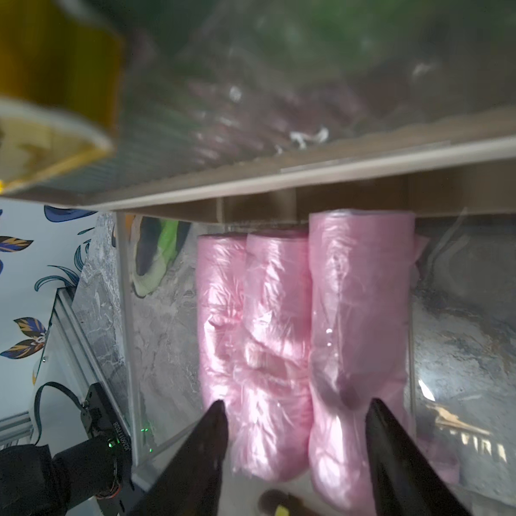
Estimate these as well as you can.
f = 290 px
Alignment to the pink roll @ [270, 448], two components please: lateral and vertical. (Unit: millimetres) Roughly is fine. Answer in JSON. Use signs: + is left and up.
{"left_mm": 12, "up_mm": -25}
